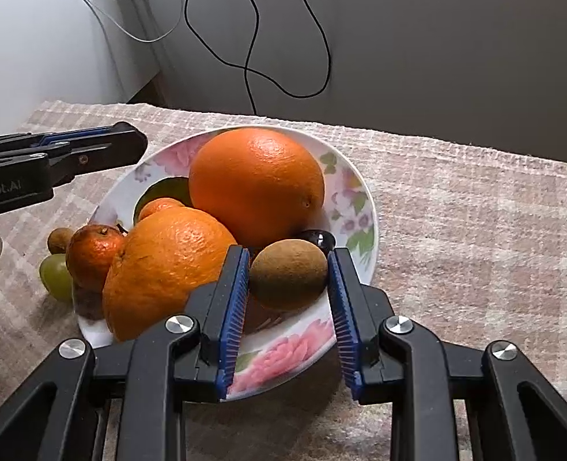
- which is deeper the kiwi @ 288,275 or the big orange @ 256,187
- the big orange
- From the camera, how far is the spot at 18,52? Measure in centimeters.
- 38.0cm
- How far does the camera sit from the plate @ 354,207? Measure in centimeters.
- 18.4cm
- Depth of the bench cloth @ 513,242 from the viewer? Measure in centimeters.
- 18.0cm
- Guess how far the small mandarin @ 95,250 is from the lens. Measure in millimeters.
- 168mm
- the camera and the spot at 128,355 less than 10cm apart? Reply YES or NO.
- YES
